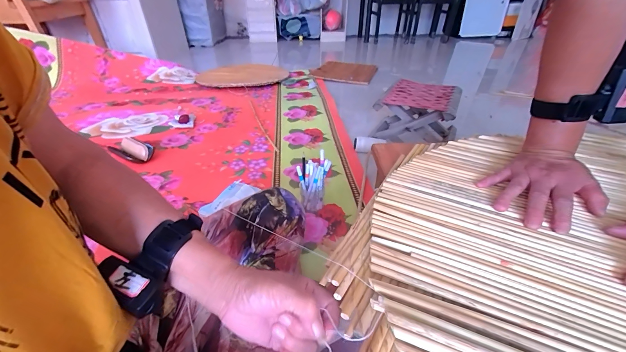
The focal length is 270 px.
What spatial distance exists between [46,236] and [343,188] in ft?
2.235

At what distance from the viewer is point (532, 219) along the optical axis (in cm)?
31.7

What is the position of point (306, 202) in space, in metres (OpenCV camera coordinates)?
(-0.015, 0.066, 0.680)

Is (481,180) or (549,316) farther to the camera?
(481,180)

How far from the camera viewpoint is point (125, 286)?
25.9 centimetres

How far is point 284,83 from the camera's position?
63.92 inches

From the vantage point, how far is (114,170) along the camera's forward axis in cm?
30.0

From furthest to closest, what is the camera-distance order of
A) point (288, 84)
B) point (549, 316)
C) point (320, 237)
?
1. point (288, 84)
2. point (320, 237)
3. point (549, 316)

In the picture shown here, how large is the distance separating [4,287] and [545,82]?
569mm

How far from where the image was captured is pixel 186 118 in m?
1.135

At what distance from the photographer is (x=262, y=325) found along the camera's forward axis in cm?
29.0

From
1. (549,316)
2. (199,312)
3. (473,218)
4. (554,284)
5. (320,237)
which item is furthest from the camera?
(320,237)

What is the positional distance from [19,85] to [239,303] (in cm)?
25.2

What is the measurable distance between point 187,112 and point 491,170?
1.214 m

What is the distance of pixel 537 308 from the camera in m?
0.239

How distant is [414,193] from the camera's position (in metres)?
0.378

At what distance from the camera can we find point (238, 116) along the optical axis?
48.18 inches

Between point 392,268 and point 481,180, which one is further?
point 481,180

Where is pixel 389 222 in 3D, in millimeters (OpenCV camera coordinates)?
(94, 57, 332)

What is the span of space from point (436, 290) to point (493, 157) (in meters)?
0.303

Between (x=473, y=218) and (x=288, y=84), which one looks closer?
(x=473, y=218)

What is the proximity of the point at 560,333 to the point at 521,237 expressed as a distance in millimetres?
110

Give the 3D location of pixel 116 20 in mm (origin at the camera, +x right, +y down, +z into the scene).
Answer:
(-1323, -1042, 1821)
